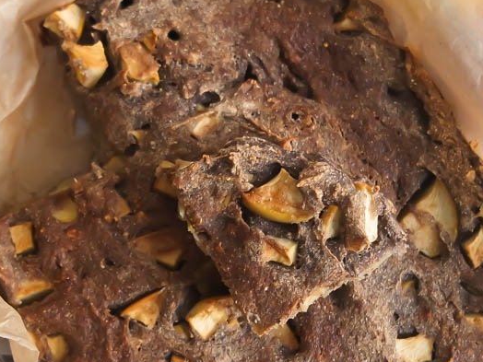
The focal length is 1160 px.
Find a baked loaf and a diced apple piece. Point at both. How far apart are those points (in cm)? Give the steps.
Baked loaf: at (300, 308), depth ≈ 40.1 cm
Diced apple piece: at (430, 218), depth ≈ 44.0 cm
Gap across the image ≈ 6.2 cm
Depth gap = 44.0 − 40.1 = 3.9 cm
Distance = √(gap across the image² + depth gap²) = √(6.2² + 3.9²) = 7.3 cm
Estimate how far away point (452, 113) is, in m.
0.45
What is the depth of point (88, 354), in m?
0.42
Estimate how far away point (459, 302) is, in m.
0.43
